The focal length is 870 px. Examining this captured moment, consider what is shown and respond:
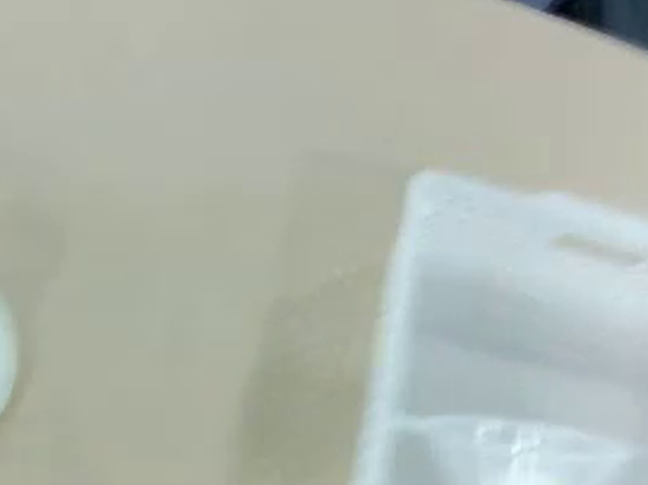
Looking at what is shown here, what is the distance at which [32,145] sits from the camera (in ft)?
1.50

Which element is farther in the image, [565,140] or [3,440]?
[565,140]

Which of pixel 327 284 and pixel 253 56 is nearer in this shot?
pixel 327 284

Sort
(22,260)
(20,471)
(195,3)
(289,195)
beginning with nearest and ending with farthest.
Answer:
(20,471) → (22,260) → (289,195) → (195,3)

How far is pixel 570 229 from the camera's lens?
16.84 inches

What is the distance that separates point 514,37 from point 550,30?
3.1 cm

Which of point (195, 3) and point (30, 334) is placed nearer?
point (30, 334)

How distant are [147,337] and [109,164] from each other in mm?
100

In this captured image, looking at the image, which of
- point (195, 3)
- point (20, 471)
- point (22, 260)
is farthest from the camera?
point (195, 3)

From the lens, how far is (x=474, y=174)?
19.76 inches

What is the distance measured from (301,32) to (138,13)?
99mm

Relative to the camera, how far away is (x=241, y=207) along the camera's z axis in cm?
46.5

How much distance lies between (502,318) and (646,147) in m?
0.17

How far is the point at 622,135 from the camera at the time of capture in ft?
1.76

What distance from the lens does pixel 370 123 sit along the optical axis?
502 millimetres

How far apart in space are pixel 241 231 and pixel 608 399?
0.737 feet

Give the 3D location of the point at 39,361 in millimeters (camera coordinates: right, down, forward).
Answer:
(-142, 59, 415)

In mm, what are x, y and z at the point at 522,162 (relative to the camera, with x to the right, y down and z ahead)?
(120, -49, 512)

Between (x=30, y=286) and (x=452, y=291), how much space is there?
0.741 ft

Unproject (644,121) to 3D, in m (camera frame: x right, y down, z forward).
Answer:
(0.214, -0.081, 0.547)

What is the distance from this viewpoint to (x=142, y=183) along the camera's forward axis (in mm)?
460

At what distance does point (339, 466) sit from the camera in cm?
42.4

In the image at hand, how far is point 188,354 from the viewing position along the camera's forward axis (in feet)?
1.41
